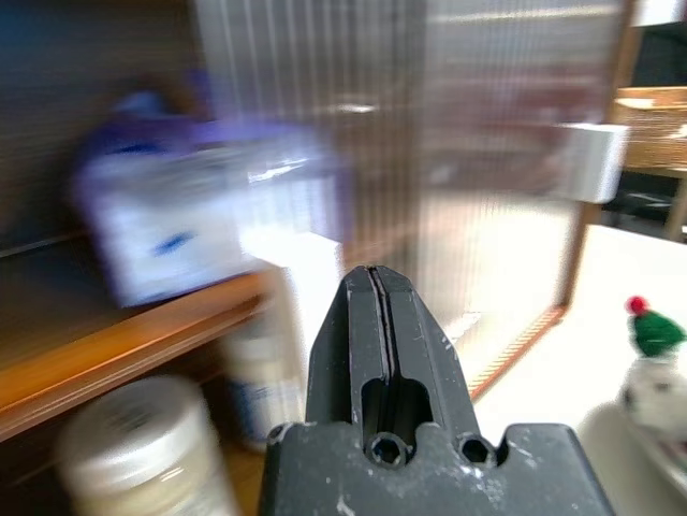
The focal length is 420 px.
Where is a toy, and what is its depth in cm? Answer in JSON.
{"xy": [655, 392], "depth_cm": 23.5}
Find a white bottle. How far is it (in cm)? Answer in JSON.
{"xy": [140, 452], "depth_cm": 16.7}
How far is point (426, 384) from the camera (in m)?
0.068
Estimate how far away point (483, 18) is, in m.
0.228
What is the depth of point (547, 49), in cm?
27.7
